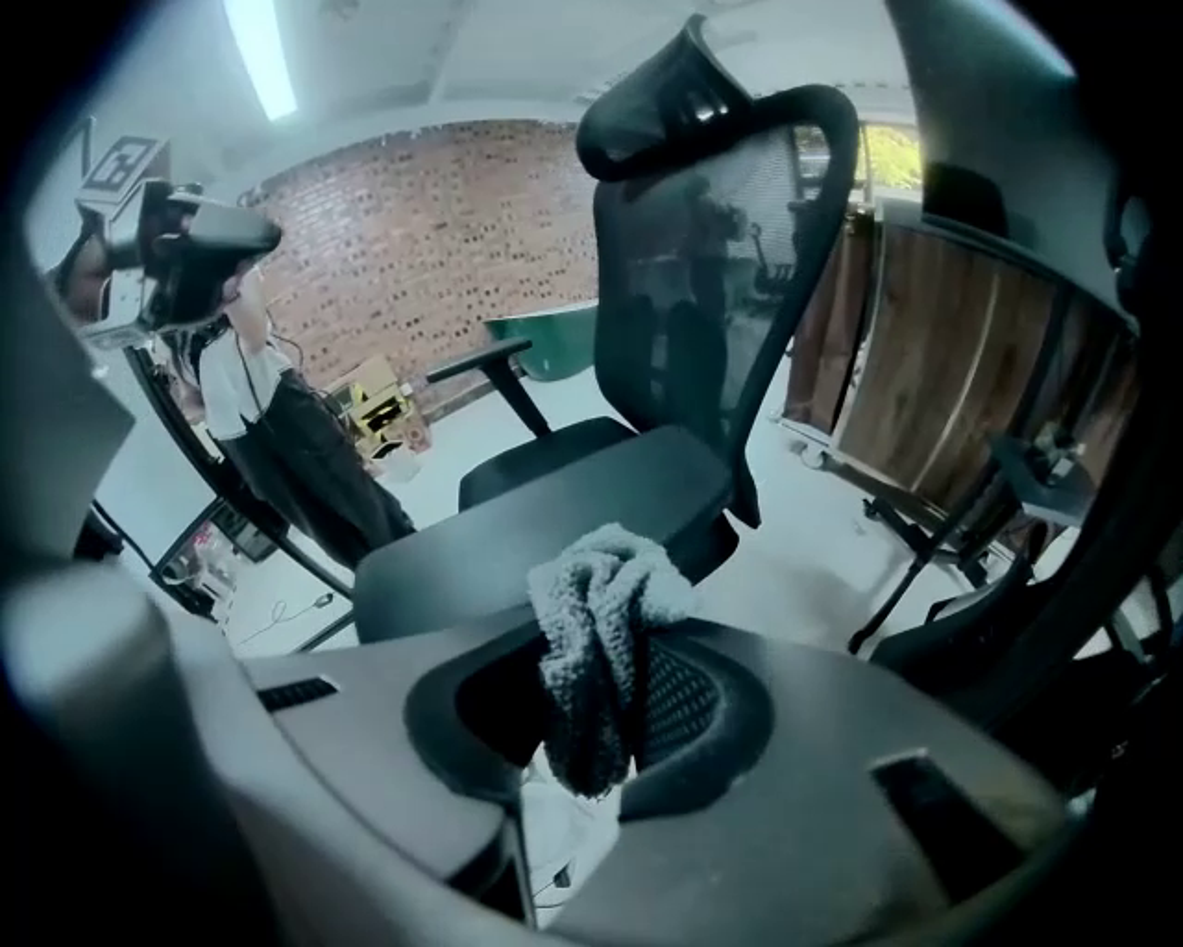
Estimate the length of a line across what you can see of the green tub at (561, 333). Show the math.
Real span ≈ 66.7 cm
Edge pixels: (540, 310), (552, 380)
Span in the image = √((552 − 540)² + (380 − 310)²) = 71 px
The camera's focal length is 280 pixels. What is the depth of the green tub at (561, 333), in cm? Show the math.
Distance from the camera = focal length × real span ÷ span in the image = 280 × 66.7 ÷ 71 = 263.0 cm
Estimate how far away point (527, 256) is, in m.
2.51
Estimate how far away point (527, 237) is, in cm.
242.0
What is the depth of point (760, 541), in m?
0.99
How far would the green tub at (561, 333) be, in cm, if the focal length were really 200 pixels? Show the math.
Distance from the camera = focal length × real span ÷ span in the image = 200 × 66.7 ÷ 71 = 187.9 cm
